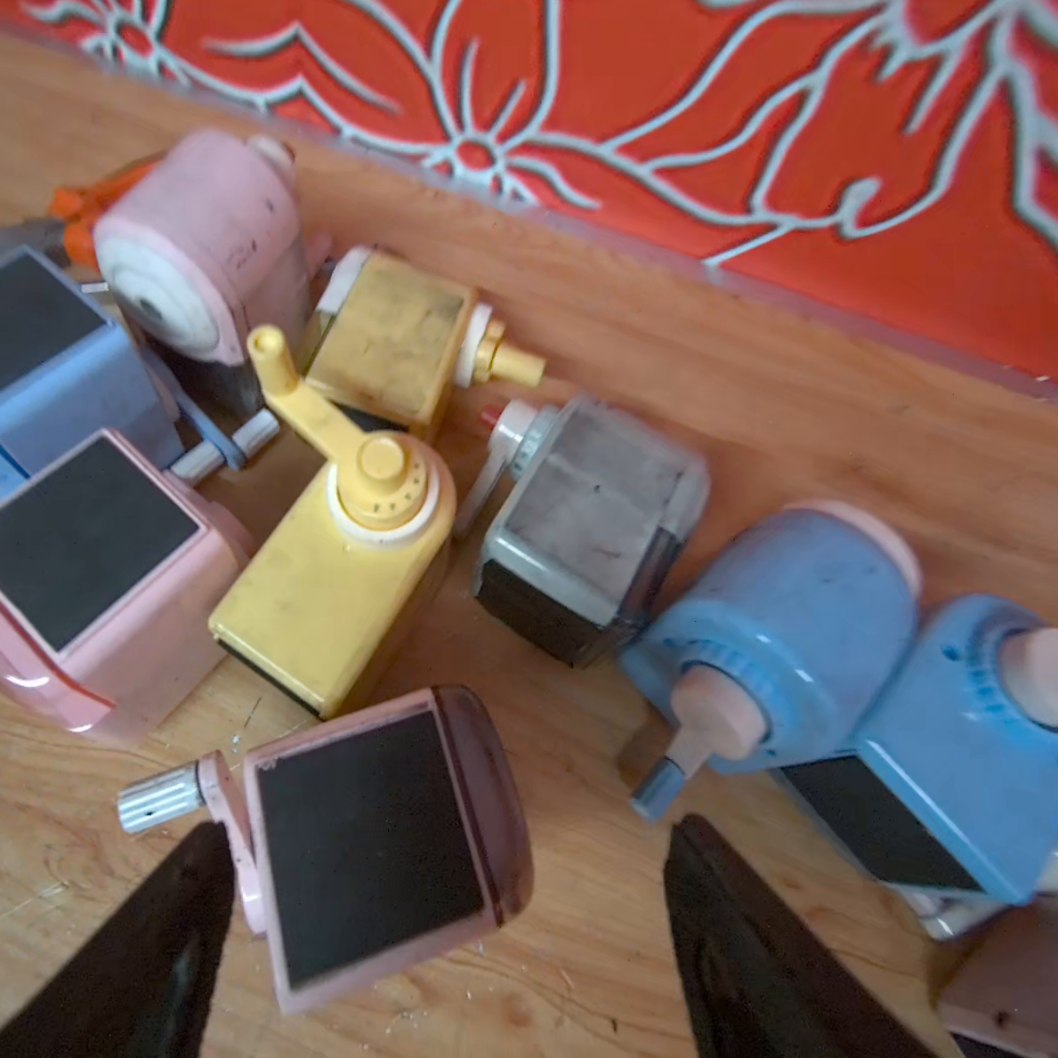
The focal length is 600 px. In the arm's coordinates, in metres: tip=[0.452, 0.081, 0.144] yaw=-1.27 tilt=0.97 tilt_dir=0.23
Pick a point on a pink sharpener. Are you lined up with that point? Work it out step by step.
Pink sharpener: at (375, 840)
Where the gripper would land if lowered vertically: (435, 857)
Error right in the image ≈ -0.015 m
Error up in the image ≈ 0.003 m
Image right, in the arm's axes = (cos(yaw), sin(yaw)) = (cos(-1.27), sin(-1.27)) = (0.296, -0.955)
Image up, in the arm's axes = (-sin(yaw), cos(yaw)) = (0.955, 0.296)
Move = error right * image right + error up * image up = -0.015 * (0.296, -0.955) + 0.003 * (0.955, 0.296) = (-0.002, 0.015) m
Goal = tip + move = (0.452, 0.081) + (-0.002, 0.015) = (0.450, 0.096) m
Length of the move = sqrt((-0.002)^2 + 0.015^2) = 0.015 m
Lined up (within 0.02 m)? 0.015 < 0.02, so yes
